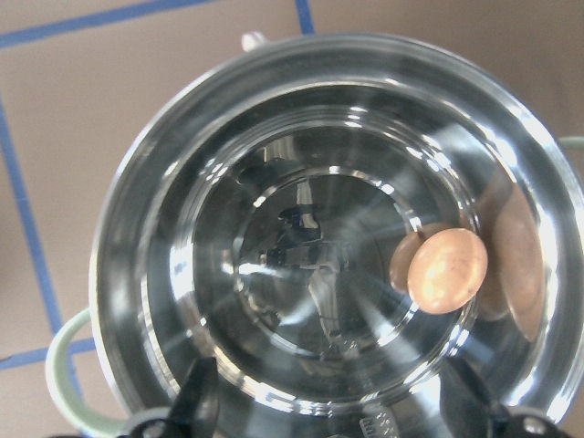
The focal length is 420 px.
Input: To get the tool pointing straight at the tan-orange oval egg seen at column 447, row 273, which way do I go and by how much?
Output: 8.5 cm right and 1.2 cm up in the gripper frame.
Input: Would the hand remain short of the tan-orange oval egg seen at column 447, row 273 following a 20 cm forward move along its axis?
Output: No
